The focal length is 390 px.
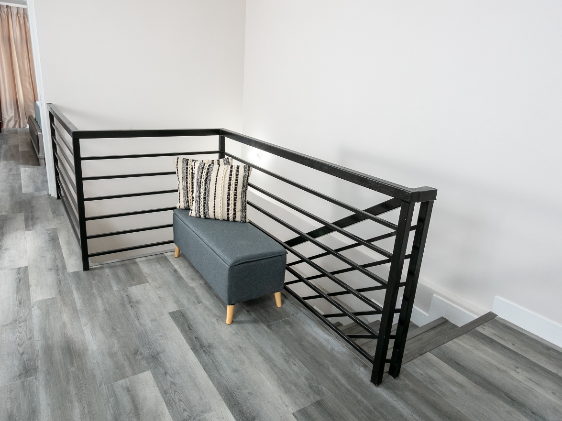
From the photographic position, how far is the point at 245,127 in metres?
4.77

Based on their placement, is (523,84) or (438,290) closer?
(523,84)

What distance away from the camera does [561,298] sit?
2.12 meters

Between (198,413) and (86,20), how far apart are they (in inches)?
141

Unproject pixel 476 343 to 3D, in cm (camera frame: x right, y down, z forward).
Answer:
(101, 69, 208)

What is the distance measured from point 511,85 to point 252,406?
2.13 metres

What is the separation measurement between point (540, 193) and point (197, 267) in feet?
6.32

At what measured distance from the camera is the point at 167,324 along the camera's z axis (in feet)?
6.56

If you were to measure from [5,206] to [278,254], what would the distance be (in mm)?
2779

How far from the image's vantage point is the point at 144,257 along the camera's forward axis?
264cm

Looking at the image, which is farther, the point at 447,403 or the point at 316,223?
the point at 316,223

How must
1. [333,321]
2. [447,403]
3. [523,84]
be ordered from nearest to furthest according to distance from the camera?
[447,403] → [523,84] → [333,321]

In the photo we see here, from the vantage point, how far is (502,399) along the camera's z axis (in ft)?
5.62

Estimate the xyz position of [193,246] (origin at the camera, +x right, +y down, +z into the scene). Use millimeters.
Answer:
(-509, 206, 2258)

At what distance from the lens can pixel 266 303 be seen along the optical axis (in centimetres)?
227

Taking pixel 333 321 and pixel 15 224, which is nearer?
pixel 15 224

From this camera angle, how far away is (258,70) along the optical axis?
4374 mm

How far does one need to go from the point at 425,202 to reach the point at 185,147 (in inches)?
138

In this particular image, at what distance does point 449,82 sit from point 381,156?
28.7 inches

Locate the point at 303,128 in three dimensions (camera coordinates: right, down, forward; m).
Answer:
(0.22, -0.82, 3.83)

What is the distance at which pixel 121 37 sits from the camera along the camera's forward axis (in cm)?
376

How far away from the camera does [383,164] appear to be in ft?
9.90

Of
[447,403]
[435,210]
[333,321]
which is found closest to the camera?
[447,403]
